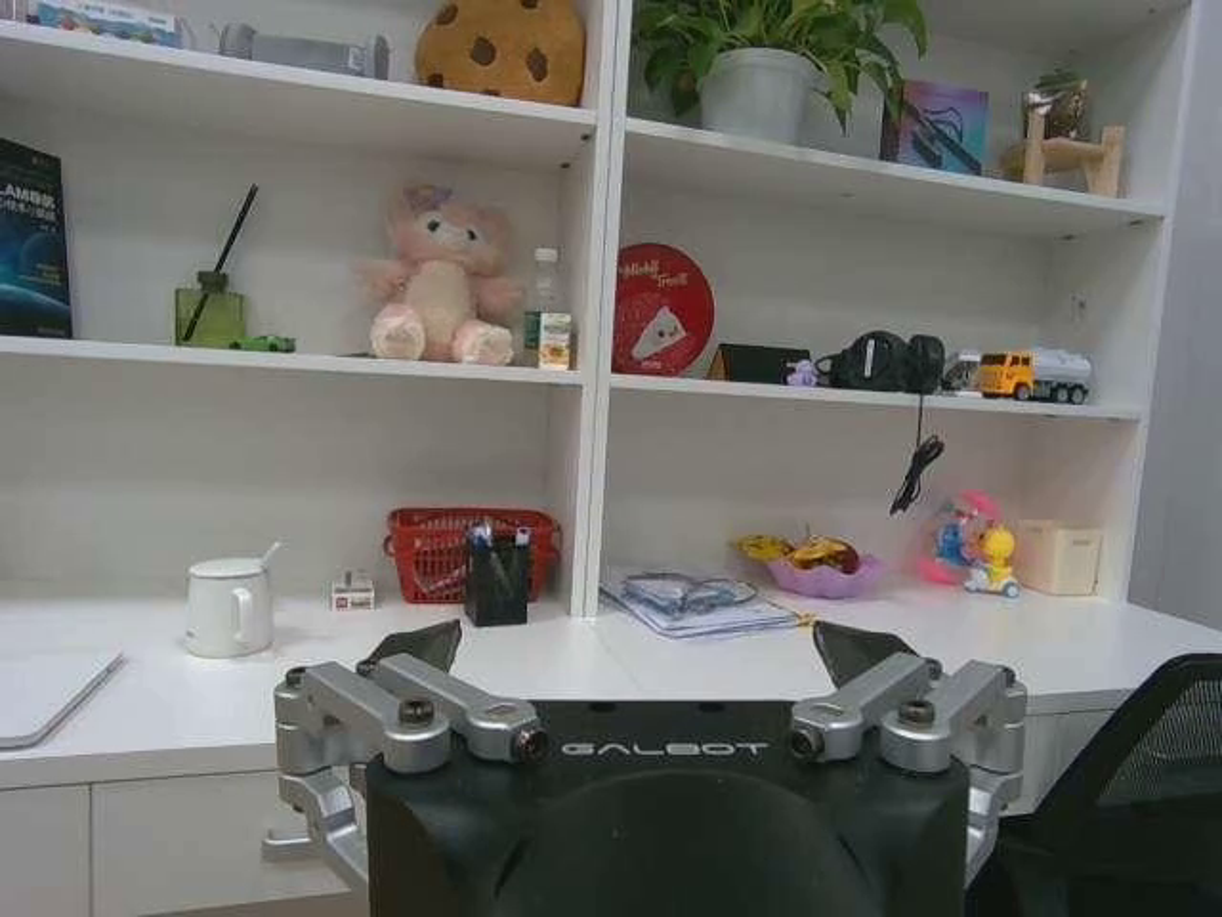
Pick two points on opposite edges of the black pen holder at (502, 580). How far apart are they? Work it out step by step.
Real span ≈ 8.2 cm
Edges: (466, 579), (527, 582)
Apparent span = √((527 - 466)² + (582 - 579)²) = 61 px
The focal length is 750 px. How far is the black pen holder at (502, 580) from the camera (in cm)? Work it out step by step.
Distance from the camera = focal length × real span / apparent span = 750 × 8.2 / 61 = 100.8 cm
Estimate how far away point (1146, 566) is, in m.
1.522
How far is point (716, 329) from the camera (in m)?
1.324
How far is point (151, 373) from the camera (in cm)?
107.5
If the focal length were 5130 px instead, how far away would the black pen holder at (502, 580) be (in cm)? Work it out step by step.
Distance from the camera = focal length × real span / apparent span = 5130 × 8.2 / 61 = 689.6 cm
